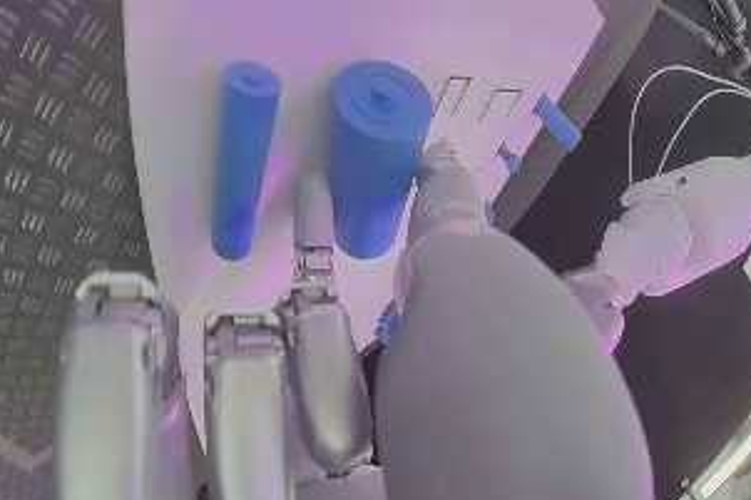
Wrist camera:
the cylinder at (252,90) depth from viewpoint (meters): 0.072
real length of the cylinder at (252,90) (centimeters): 5.0
